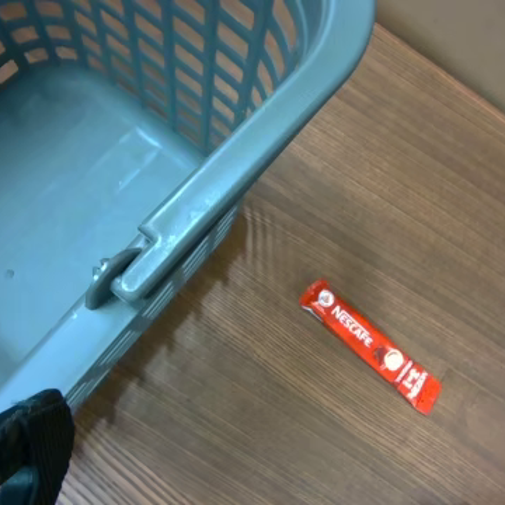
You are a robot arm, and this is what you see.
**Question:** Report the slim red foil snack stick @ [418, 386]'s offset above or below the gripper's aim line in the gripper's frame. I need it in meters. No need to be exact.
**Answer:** down 0.22m

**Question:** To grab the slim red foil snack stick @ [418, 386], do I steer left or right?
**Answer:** right

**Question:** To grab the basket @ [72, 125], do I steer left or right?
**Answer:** left

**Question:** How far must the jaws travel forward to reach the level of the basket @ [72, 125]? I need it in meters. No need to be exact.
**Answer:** approximately 0.35m

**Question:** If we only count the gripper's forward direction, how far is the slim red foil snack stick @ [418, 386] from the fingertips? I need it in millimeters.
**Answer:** approximately 253mm

